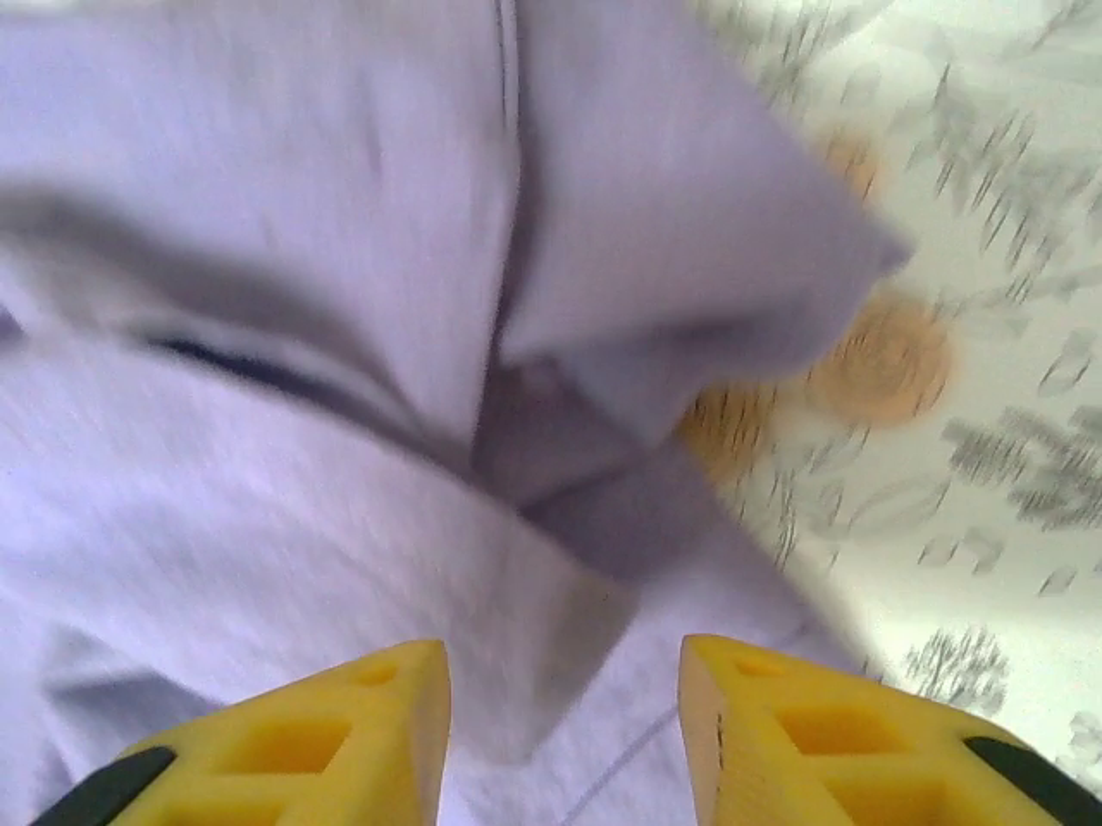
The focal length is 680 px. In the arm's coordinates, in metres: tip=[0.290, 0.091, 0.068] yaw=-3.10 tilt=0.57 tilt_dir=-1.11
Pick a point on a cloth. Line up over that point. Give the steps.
Cloth: at (376, 284)
Going straight down, the gripper lands at: (614, 606)
Offset right in the image ≈ -0.039 m
Offset up in the image ≈ 0.062 m
Image right, in the arm's axes = (cos(yaw), sin(yaw)) = (cos(-3.10), sin(-3.10)) = (-0.999, -0.042)
Image up, in the arm's axes = (-sin(yaw), cos(yaw)) = (0.042, -0.999)
Move = offset right × image right + offset up × image up = -0.039 × (-0.999, -0.042) + 0.062 × (0.042, -0.999) = (0.042, -0.060) m
Goal = tip + move = (0.290, 0.091) + (0.042, -0.060) = (0.332, 0.031) m
Distance to move = √(0.042² + (-0.060)²) = 0.073 m
Already lined up (within 0.02 m)? 0.073 ≥ 0.02, so no
